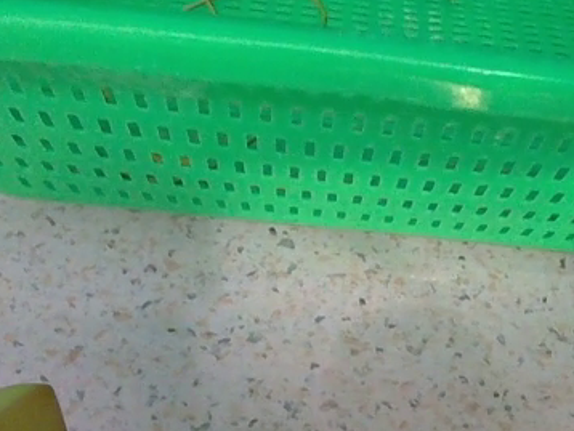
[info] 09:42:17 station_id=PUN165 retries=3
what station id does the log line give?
the station id is PUN165.

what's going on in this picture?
it's a close view of a green plastic basket with lots of small holes, sitting on a pale speckled surface.

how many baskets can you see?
there's one basket.

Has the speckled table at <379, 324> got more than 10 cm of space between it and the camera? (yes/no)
Yes.

